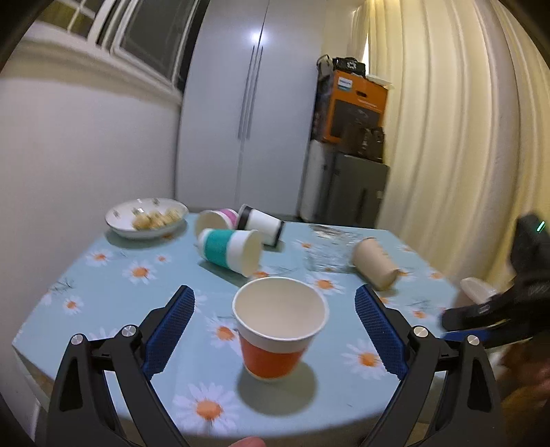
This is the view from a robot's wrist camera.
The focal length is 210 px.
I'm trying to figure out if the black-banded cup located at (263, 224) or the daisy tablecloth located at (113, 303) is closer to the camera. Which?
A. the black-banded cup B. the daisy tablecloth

B

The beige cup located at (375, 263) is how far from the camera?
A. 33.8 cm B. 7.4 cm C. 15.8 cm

A

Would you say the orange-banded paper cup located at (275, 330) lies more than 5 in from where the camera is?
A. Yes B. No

A

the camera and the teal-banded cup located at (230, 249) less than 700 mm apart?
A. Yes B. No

A

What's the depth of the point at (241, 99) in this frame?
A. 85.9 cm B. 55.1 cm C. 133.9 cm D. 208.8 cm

C

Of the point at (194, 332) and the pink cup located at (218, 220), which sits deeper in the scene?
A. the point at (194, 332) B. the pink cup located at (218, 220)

B

